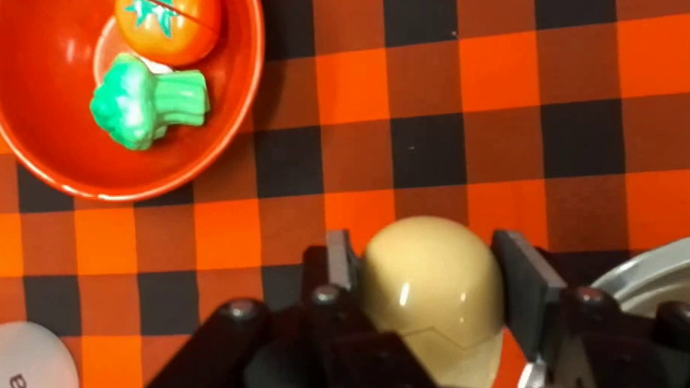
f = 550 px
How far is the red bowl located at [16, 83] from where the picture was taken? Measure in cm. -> Close to 30.9cm.
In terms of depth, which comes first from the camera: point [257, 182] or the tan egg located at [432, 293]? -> The tan egg located at [432, 293], by the look of it.
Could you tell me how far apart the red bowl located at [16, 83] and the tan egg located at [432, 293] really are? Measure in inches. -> I'd say 11.1in.
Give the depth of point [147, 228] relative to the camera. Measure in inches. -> It's roughly 13.4in from the lens.
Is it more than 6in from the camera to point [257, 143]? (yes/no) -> Yes.
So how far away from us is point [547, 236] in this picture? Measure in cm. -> That's 30.6cm.
